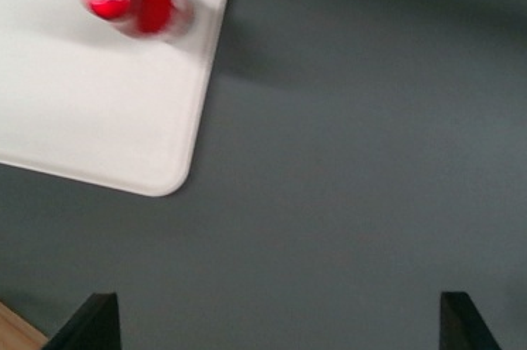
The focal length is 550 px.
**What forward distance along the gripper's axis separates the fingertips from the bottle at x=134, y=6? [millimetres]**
219

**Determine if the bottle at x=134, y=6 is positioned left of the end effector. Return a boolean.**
True

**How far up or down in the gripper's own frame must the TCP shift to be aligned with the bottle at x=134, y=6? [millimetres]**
up: 99

